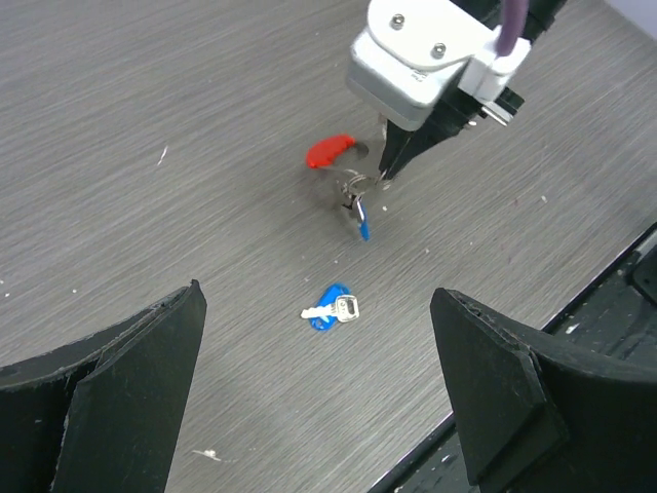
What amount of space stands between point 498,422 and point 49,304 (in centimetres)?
38.5

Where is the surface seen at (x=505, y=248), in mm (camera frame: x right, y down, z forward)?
(184, -1, 420)

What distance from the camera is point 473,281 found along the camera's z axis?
0.40 m

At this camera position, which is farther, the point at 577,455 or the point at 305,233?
the point at 305,233

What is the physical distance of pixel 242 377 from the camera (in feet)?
1.13

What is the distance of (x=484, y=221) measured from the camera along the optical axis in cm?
43.0

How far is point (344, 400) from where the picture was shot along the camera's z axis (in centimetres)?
34.7

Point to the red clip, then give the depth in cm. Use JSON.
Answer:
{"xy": [331, 151], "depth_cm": 44.0}

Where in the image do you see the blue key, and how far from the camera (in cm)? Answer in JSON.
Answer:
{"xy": [334, 306], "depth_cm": 37.4}

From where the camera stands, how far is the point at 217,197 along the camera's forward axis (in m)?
0.41

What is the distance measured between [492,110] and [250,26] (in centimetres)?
40.8

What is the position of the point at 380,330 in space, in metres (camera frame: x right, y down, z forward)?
(0.047, 0.075, 0.373)

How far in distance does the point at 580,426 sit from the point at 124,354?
89 millimetres

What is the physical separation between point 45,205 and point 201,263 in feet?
0.54

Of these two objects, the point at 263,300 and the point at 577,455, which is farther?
the point at 263,300

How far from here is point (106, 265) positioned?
1.214 ft

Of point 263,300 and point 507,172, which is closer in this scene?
point 263,300

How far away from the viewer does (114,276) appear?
367mm

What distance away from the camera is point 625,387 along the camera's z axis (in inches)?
2.20
